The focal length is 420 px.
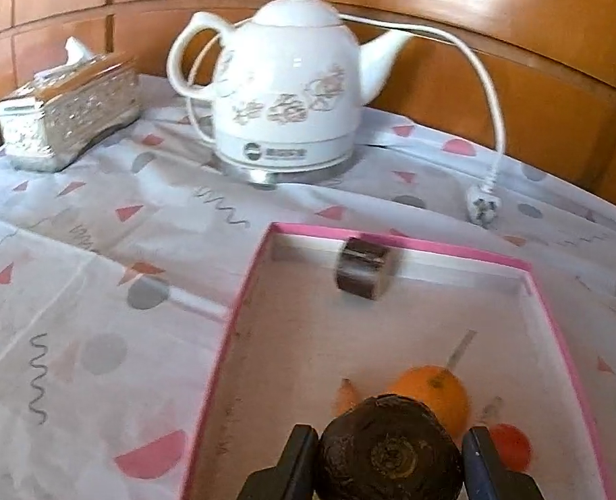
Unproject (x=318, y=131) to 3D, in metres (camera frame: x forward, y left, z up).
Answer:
(0.366, -0.006, 0.108)

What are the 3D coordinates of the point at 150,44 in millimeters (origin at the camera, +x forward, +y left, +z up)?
(580, 265, 337)

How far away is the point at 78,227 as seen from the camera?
327 mm

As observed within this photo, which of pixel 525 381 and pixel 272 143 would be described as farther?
pixel 272 143

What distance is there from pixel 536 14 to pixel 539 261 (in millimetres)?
288

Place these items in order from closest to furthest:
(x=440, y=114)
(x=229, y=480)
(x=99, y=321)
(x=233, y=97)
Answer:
1. (x=229, y=480)
2. (x=99, y=321)
3. (x=233, y=97)
4. (x=440, y=114)

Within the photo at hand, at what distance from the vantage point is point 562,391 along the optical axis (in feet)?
0.628

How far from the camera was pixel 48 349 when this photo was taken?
8.70 inches

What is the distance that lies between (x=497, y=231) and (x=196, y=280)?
0.264 meters

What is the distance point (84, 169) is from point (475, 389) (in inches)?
17.38

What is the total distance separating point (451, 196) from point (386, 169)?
0.243 feet

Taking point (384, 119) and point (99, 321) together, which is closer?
point (99, 321)

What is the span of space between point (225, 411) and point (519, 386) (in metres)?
0.168

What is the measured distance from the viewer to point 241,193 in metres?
0.361

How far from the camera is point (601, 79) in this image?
356mm

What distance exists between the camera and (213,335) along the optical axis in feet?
0.778

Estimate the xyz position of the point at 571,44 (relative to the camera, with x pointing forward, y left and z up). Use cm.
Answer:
(35.3, -27.2, 24.8)

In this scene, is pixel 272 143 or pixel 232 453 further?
pixel 272 143

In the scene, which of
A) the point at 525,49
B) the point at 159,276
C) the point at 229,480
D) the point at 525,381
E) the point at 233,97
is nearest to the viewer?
the point at 229,480

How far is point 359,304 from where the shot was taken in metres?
0.259

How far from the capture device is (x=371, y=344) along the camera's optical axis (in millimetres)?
234

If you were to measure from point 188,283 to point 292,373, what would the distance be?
0.102 metres

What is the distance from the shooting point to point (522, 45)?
0.381 m
